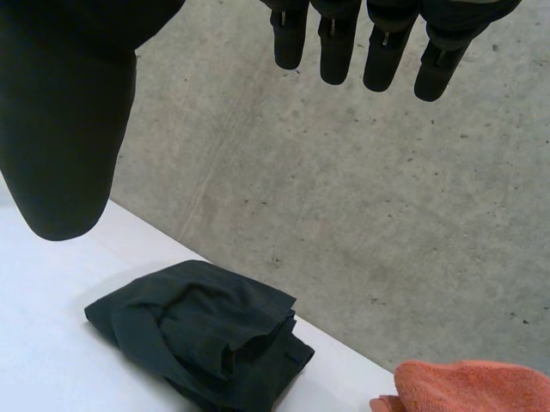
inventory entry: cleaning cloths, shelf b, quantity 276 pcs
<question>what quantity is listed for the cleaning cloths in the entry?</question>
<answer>276 pcs</answer>
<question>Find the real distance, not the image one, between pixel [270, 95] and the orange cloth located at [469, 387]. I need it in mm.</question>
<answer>554 mm</answer>
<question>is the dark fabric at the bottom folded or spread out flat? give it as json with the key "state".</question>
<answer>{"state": "folded"}</answer>
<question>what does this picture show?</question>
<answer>a robot hand's dark fingers hang over a white surface with a dark folded cloth and part of an orange cloth on it, next to a grey concrete-looking surface.</answer>
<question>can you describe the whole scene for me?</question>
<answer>a black robot hand reaches in from the top, with a thick thumb-like part on the left and four fingertips on the right. below it is a white surface holding a bundled dark cloth, with a fuzzy orange cloth partly in view at the bottom right. a mottled grey surface that looks like concrete fills most of the background.</answer>
